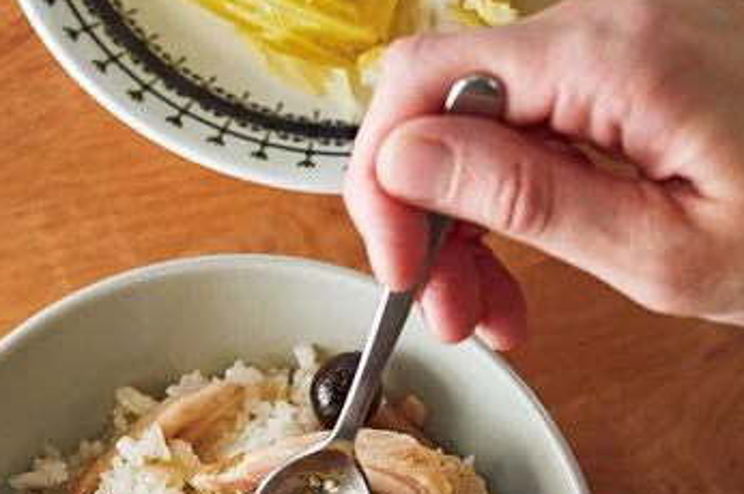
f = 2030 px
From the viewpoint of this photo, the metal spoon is 0.41 m away.
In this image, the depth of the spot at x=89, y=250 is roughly 0.48 m.
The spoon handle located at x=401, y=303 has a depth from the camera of 0.39 m.
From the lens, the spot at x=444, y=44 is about 0.37 m away.
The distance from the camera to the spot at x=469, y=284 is 0.43 m.
